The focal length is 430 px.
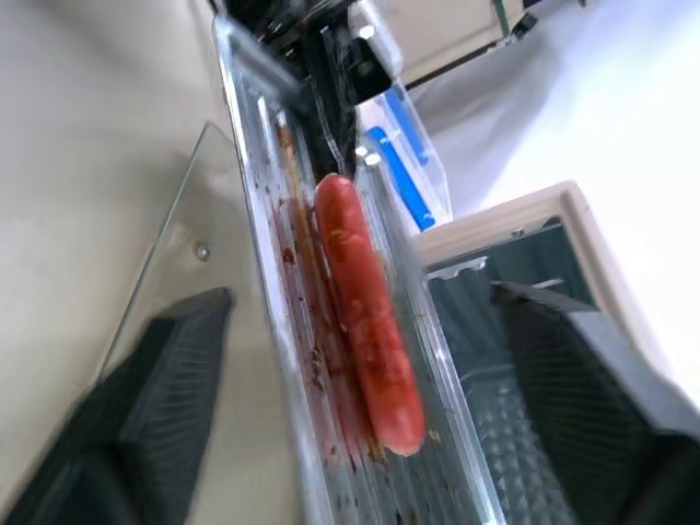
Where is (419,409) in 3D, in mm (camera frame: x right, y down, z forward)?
(25, 49, 141)

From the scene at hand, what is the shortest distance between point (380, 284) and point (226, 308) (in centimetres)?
7.3

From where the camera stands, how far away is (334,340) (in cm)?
15.2

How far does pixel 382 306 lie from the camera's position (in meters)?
0.153

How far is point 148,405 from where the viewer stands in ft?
0.203

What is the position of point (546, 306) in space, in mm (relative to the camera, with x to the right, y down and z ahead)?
(37, 8, 79)

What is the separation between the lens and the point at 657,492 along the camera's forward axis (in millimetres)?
61

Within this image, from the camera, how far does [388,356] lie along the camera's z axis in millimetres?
142

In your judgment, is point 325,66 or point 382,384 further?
point 325,66

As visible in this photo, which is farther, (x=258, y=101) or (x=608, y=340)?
(x=258, y=101)

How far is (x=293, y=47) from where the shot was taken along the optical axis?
0.202m

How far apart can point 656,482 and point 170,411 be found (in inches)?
2.85

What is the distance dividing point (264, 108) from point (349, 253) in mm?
67

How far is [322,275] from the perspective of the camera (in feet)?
0.538

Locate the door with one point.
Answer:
(164, 272)

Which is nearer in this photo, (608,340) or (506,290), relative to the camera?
(608,340)

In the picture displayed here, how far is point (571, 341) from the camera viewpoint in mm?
71

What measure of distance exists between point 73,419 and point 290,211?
114mm
